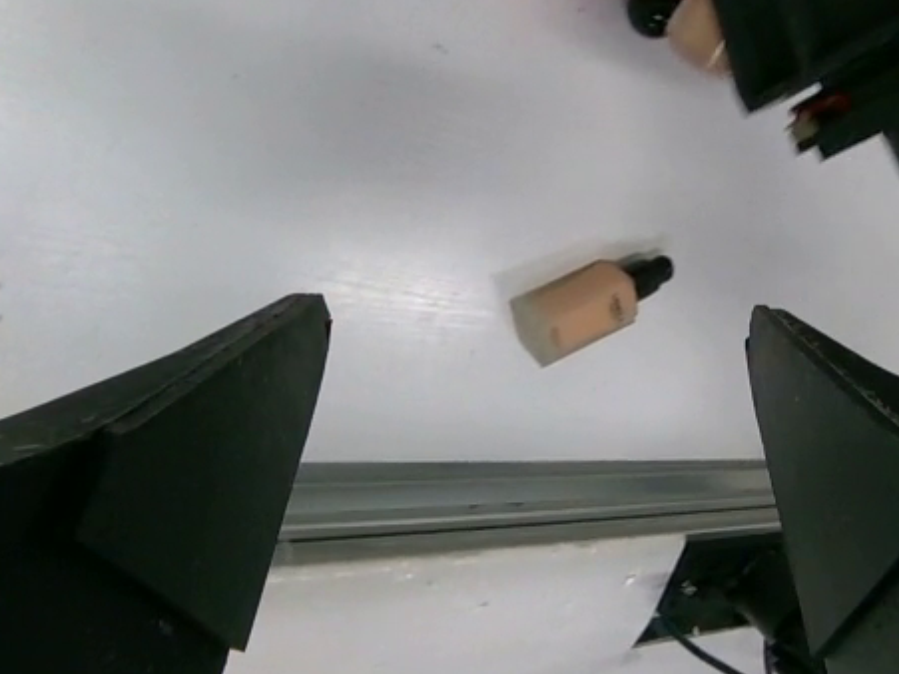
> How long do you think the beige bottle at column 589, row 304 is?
Approximately 10.0 centimeters
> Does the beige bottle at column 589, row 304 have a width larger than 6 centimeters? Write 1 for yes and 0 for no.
0
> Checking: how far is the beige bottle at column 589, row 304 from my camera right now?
Approximately 45.0 centimeters
